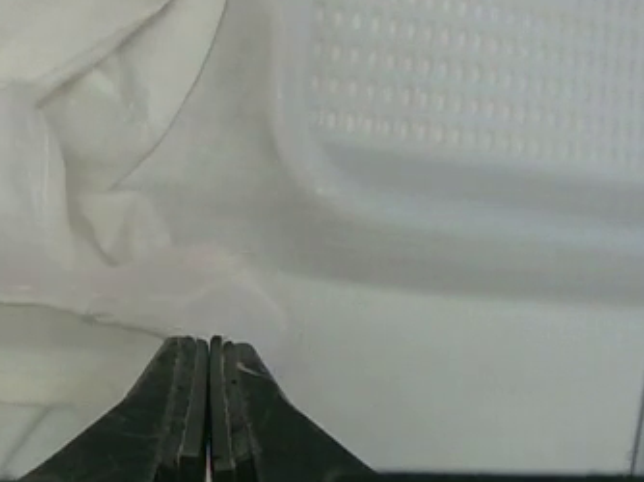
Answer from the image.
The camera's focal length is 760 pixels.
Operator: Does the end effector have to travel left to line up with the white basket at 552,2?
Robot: No
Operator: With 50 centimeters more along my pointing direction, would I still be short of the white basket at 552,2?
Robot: No
